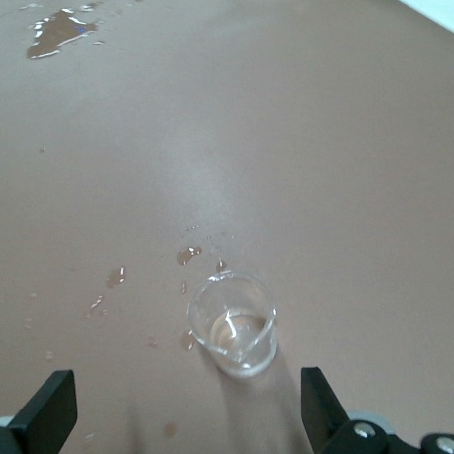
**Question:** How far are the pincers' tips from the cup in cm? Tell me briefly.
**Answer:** Looks like 11.9 cm.

